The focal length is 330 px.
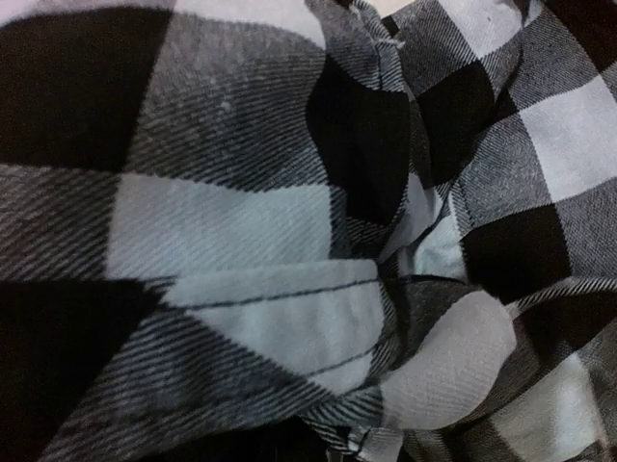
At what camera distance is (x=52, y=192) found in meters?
0.039

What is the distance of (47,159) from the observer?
38 mm
